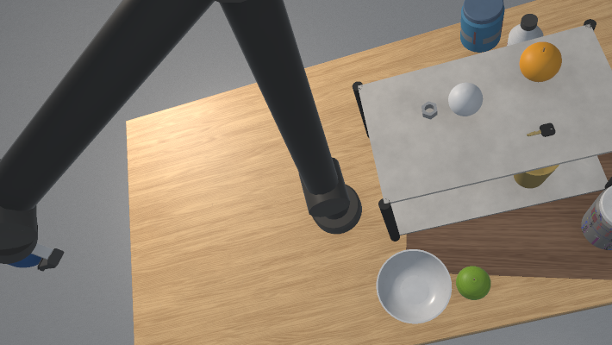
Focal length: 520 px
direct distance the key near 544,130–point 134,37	661 millimeters.
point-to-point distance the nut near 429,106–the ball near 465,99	78 millimeters.
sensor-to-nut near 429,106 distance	917 millimeters.
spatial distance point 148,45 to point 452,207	725 millimeters.
